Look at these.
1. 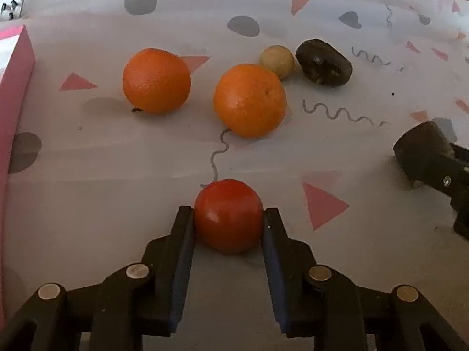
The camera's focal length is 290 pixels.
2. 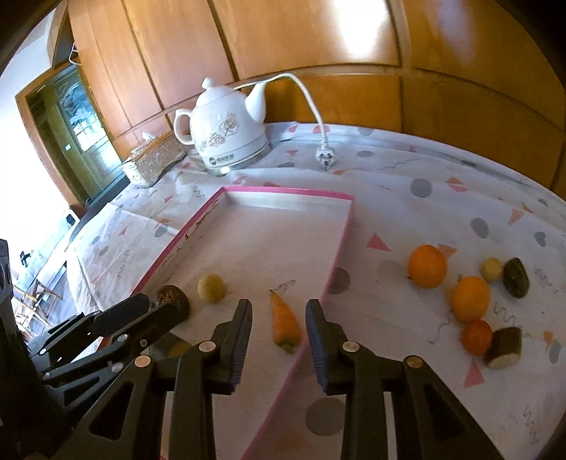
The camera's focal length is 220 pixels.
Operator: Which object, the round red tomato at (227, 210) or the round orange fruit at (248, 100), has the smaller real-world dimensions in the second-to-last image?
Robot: The round red tomato
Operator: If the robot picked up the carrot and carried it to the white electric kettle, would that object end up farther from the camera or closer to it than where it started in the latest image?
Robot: Farther
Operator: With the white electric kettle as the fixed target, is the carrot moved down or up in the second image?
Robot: Up
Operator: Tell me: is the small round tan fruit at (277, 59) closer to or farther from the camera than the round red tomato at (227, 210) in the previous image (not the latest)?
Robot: Farther
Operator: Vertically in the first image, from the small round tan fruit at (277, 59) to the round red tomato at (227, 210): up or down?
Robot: Down
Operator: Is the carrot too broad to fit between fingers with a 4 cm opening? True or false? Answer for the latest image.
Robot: False
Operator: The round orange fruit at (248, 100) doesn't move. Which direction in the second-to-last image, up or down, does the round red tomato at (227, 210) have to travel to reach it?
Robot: Up
